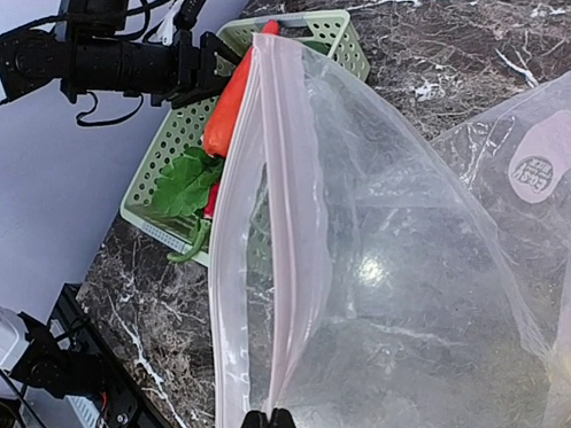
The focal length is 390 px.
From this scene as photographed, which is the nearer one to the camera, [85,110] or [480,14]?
[480,14]

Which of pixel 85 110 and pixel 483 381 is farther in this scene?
pixel 85 110

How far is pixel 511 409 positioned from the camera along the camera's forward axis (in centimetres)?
23.2

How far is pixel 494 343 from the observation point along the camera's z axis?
25.5 cm

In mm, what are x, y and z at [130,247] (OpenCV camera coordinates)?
(-229, 48, 550)

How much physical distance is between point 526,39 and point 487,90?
0.09m

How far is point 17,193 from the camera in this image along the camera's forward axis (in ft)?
1.68

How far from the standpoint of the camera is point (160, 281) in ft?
1.60

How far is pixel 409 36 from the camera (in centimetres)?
42.6

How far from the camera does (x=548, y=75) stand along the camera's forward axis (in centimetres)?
31.7

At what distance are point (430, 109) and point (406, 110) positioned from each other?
0.03m

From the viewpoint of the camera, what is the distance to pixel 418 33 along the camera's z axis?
420 millimetres

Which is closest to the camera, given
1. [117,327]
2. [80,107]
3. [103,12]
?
[103,12]

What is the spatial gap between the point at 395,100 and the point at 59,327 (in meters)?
0.62

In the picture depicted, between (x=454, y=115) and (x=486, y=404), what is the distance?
0.27 m

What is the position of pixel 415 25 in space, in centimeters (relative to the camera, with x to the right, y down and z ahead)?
(15.9, -22.9, 42.6)

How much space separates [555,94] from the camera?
0.30 metres

